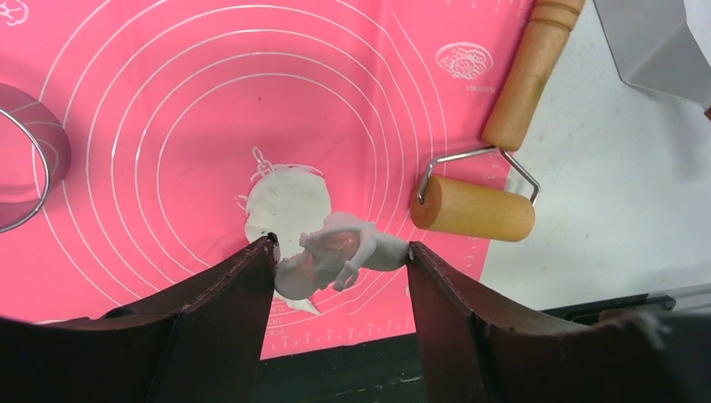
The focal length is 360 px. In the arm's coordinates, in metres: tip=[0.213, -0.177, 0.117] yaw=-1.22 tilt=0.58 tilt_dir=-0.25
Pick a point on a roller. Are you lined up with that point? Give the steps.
Roller: at (460, 207)
Where the gripper would land: (341, 247)
Offset right in the picture ≈ 0.109 m
Offset up in the picture ≈ -0.028 m (measured parallel to the ground, though from here the point appears above the landing spot)
Picture right, in the arm's axes = (cos(yaw), sin(yaw)) = (cos(-1.22), sin(-1.22)) = (0.344, -0.939)
Picture up, in the arm's axes = (-sin(yaw), cos(yaw)) = (0.939, 0.344)
Move = offset right · picture right + offset up · picture up = 0.109 · (0.344, -0.939) + (-0.028) · (0.939, 0.344) = (0.011, -0.112) m
Target = tip + move = (0.213, -0.177) + (0.011, -0.112) = (0.224, -0.289) m
Length of the move = √(0.011² + (-0.112)²) = 0.113 m
Lined up (within 0.02 m)? 0.113 ≥ 0.02, so no
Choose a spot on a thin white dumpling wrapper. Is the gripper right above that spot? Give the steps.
Thin white dumpling wrapper: at (288, 207)
Where the gripper would land: (341, 247)
Offset right in the picture ≈ -0.005 m
Offset up in the picture ≈ -0.026 m (measured parallel to the ground, though from here the point appears above the landing spot)
Picture right, in the arm's axes = (cos(yaw), sin(yaw)) = (cos(-1.22), sin(-1.22)) = (0.344, -0.939)
Picture up, in the arm's axes = (-sin(yaw), cos(yaw)) = (0.939, 0.344)
Move = offset right · picture right + offset up · picture up = -0.005 · (0.344, -0.939) + (-0.026) · (0.939, 0.344) = (-0.026, -0.004) m
Target = tip + move = (0.213, -0.177) + (-0.026, -0.004) = (0.187, -0.181) m
Length of the move = √((-0.026)² + (-0.004)²) = 0.026 m
Lined up (within 0.02 m)? 0.026 ≥ 0.02, so no
